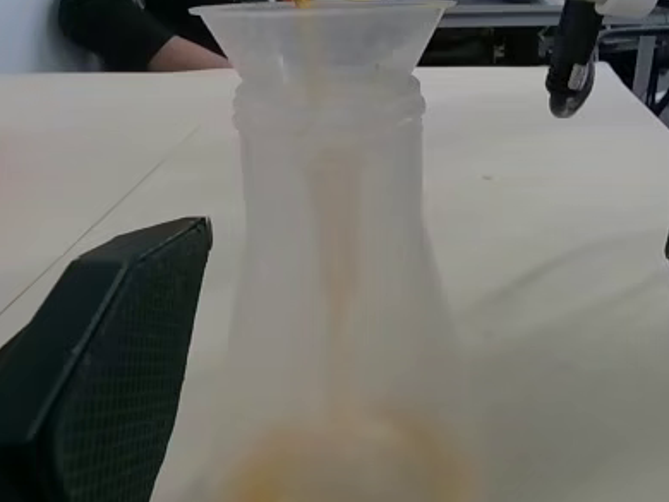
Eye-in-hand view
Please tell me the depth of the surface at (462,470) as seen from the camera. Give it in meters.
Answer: Close to 0.220 meters.
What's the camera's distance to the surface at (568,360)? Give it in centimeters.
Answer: Somewhere near 26.9 centimeters.
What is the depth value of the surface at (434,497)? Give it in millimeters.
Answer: Maybe 211 millimeters.
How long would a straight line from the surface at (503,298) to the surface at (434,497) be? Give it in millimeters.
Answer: It's about 127 millimeters.
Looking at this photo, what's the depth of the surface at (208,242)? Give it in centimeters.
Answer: The surface at (208,242) sits about 11.0 centimeters away.
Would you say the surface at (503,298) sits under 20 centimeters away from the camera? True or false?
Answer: false
